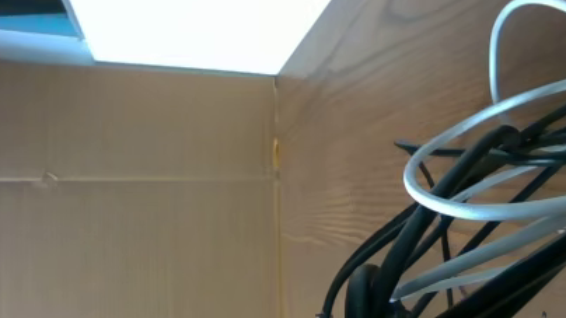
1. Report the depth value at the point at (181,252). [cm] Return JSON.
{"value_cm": 90}
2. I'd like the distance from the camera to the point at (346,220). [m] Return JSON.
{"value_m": 0.58}
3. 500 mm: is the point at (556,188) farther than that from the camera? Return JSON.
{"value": false}
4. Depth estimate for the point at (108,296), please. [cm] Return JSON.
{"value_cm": 86}
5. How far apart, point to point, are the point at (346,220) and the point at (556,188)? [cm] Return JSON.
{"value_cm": 34}
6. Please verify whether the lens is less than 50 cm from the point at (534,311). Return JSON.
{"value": true}
